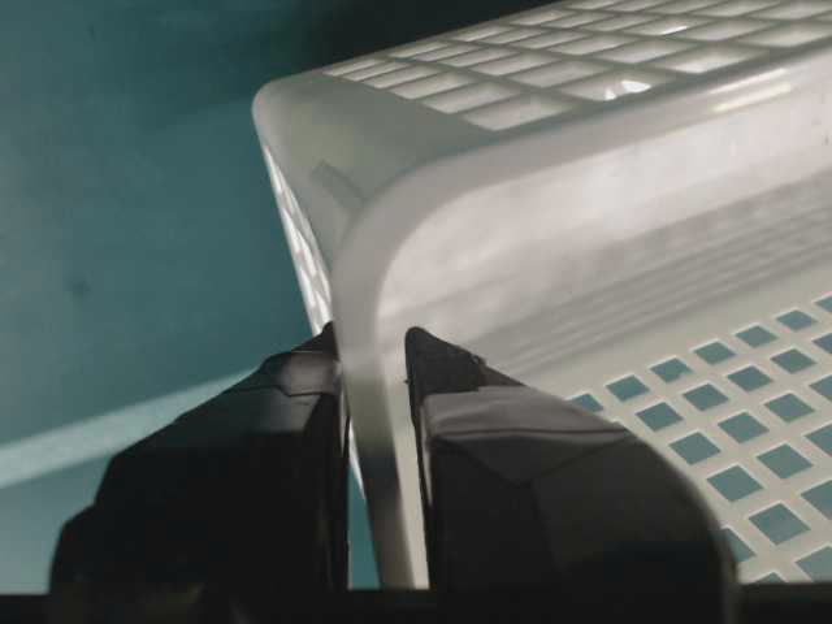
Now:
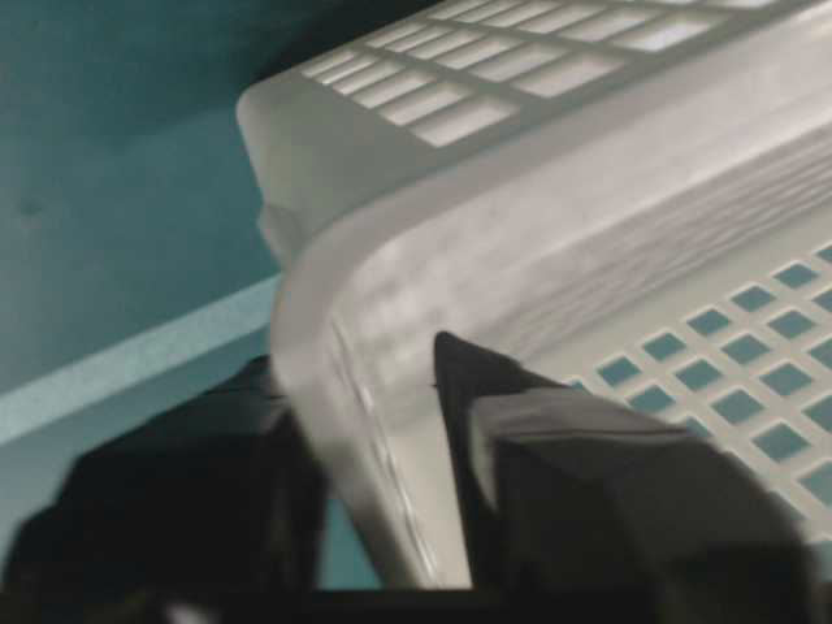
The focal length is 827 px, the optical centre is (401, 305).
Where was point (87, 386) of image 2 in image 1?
[100, 440]
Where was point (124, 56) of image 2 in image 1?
[182, 163]
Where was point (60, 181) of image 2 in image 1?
[108, 261]
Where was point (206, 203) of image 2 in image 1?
[231, 291]
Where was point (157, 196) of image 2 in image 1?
[191, 282]
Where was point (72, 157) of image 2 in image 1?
[122, 243]
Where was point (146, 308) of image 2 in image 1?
[164, 376]
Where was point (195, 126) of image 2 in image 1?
[233, 226]
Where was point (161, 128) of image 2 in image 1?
[204, 224]
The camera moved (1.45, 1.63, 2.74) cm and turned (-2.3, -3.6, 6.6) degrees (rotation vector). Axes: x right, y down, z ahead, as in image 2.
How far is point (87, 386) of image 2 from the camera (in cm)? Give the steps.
In image 1: (100, 440)
Lens distortion: small
Corrected for the turn = (100, 440) rotated by (2.3, 3.6, -6.6) degrees = (174, 434)
Disparity in x = 174 - 87 = 87 px
Pixels from centre = 174 - 401 = -227 px
Depth = (focal length × move right - pixels from centre × move ahead) / disparity = (827 × 1.45 - (-227) × 2.74) / 87 = (1199.15 - (-621.98)) / 87 = 1821.13 / 87 = 20.9 cm
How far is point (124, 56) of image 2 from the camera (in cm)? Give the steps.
In image 1: (182, 163)
Lens distortion: small
Corrected for the turn = (182, 163) rotated by (2.3, 3.6, -6.6) degrees = (219, 154)
Disparity in y = 154 - 56 = 98 px
Pixels from centre = 154 - 305 = -151 px
Depth = (focal length × move down - pixels from centre × move ahead) / disparity = (827 × 1.63 - (-151) × 2.74) / 98 = (1348.01 - (-413.74)) / 98 = 1761.75 / 98 = 18.0 cm
